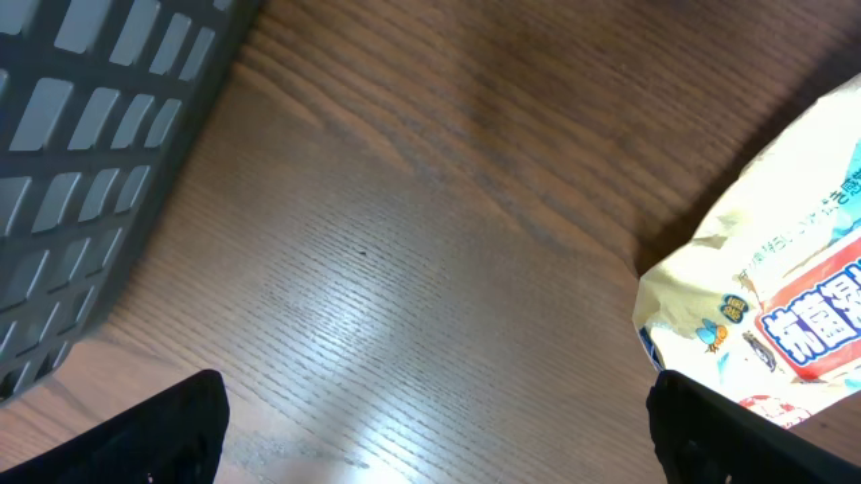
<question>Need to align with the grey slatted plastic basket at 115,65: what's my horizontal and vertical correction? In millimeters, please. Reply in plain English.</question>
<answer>112 millimetres left and 61 millimetres up, then it's aligned.</answer>
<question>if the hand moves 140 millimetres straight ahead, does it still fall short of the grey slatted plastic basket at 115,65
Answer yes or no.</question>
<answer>No</answer>
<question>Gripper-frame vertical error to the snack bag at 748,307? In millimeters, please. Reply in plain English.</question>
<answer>For the arm to point straight at the snack bag at 748,307, its up/down shift in the gripper's own frame is 52 millimetres down.</answer>
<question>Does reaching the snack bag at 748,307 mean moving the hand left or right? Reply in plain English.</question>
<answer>Looks like right.</answer>
